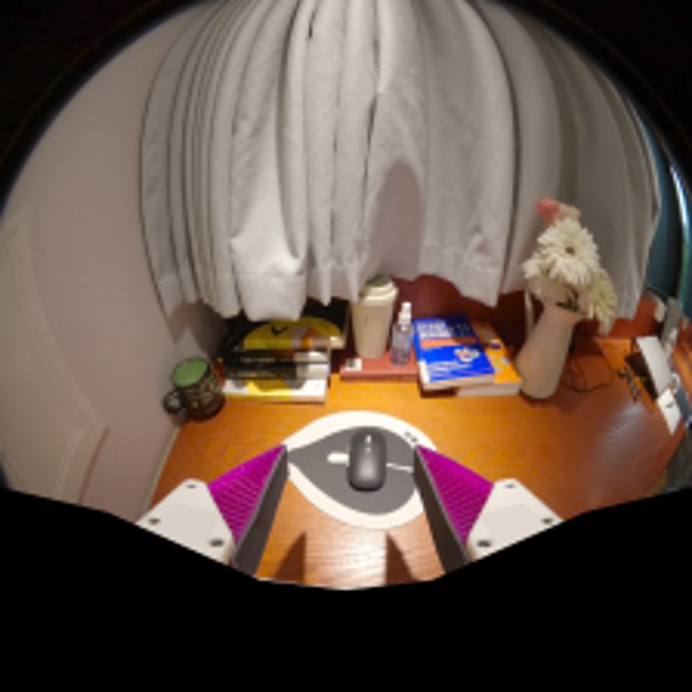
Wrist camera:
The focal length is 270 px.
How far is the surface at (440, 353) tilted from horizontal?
Around 7 deg
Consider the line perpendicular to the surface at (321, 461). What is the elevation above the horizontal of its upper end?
Around 90 deg
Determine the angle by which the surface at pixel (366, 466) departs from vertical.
Around 86 deg
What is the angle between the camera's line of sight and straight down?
Around 52 deg
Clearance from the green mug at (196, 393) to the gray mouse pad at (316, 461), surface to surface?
Around 0.17 m
